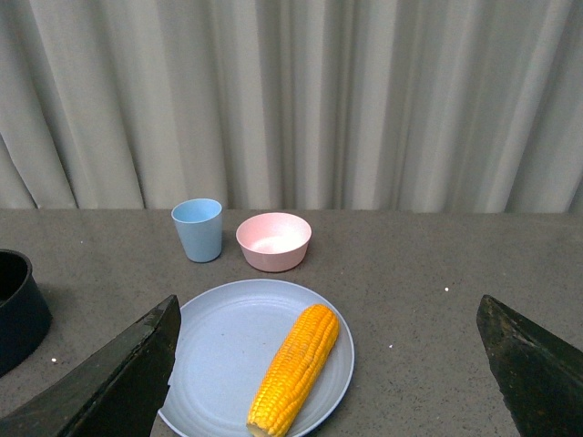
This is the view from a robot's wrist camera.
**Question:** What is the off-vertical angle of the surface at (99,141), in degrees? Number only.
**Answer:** 4

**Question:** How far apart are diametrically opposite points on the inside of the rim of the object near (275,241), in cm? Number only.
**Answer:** 11.6

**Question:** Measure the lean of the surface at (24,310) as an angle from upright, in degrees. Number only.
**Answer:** 4

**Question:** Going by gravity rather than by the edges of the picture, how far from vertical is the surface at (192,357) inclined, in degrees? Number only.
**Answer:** 86

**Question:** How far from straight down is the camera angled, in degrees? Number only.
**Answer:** 60

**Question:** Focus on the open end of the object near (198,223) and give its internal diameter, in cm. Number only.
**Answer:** 7.4

